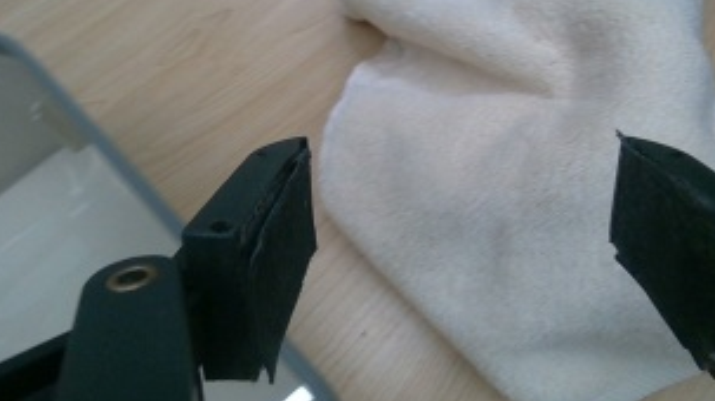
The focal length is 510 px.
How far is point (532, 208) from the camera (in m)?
0.23
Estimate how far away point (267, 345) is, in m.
0.08
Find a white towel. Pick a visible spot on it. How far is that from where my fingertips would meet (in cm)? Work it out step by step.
Where the fingertips would meet: pixel (454, 178), depth ≈ 11.4 cm
White towel: pixel (541, 55), depth ≈ 25.3 cm
Forward = object depth − fingertip depth = 25.3 − 11.4 = 13.9 cm
Right of the fingertips ≈ 5.5 cm
Down from the fingertips ≈ -5.1 cm
Straight-line distance = √(forward² + right² + down²) = √(13.9² + 5.5² + (-5.1)²) = 15.8 cm
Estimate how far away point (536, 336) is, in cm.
21.9
